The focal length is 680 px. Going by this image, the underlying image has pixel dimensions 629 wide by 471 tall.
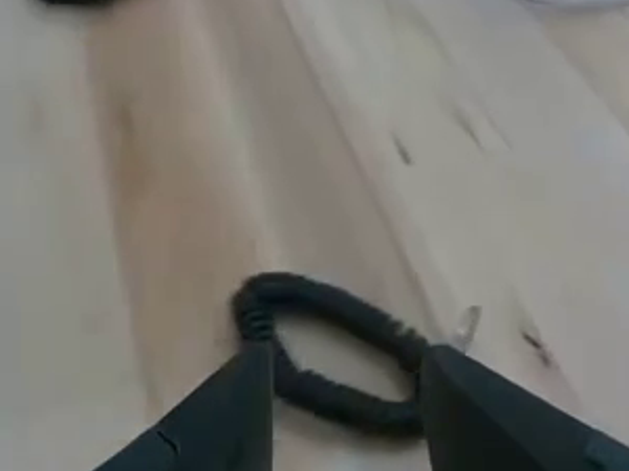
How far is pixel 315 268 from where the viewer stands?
19.0cm

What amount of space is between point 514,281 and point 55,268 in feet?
0.415

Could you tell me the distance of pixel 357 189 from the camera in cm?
21.0

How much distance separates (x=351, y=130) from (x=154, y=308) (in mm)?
90

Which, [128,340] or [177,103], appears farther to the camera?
[177,103]

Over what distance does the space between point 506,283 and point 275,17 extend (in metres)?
0.137

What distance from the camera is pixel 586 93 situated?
0.820 feet

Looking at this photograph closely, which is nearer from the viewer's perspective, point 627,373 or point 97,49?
point 627,373

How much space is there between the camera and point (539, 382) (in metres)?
0.175

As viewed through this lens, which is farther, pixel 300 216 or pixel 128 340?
pixel 300 216

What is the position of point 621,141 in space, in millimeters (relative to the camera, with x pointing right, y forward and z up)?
(103, 235, 32)

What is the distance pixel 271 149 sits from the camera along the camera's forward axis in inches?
8.56

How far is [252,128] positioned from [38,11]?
100mm

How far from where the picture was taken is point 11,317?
0.172m

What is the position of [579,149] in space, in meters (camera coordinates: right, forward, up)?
(0.088, 0.231, 0.028)

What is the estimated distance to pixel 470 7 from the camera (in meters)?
0.277

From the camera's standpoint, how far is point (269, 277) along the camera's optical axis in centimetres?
18.1

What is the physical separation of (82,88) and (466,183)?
0.426 ft

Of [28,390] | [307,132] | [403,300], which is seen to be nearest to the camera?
[28,390]

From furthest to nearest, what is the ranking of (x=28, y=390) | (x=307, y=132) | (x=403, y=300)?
(x=307, y=132) → (x=403, y=300) → (x=28, y=390)

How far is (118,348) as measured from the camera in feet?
0.554

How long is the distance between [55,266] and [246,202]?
57 mm

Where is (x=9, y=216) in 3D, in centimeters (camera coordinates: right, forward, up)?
(-8.7, 19.1, 0.5)
